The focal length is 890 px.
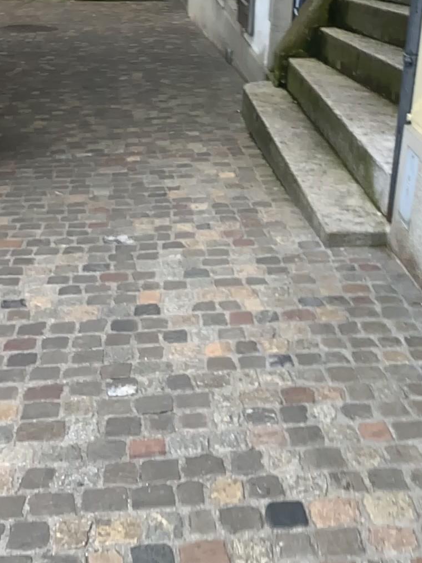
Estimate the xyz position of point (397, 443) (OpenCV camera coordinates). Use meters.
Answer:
(0.48, 0.41, 2.34)

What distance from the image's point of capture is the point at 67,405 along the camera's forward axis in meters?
2.55

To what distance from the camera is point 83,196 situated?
433 centimetres

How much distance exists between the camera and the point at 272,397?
8.45 ft

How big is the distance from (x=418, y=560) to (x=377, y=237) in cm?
191

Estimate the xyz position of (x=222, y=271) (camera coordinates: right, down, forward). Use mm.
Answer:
(43, -38, 3421)

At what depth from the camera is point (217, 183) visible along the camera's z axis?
4.46 metres

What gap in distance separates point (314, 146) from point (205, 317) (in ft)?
6.65

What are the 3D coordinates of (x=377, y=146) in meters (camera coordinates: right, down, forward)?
(0.77, -0.63, 4.10)

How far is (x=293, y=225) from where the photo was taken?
3.85 metres

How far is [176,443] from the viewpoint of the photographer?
7.79 ft

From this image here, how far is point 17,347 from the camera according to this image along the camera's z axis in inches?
113

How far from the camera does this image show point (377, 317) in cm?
304

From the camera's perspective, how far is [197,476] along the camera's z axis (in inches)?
88.0
